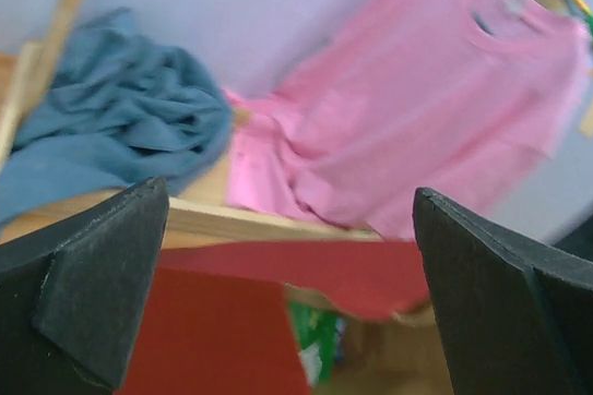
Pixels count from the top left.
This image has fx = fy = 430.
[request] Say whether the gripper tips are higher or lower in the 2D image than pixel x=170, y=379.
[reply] higher
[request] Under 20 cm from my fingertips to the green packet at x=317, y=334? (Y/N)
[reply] N
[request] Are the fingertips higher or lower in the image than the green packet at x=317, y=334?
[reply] higher
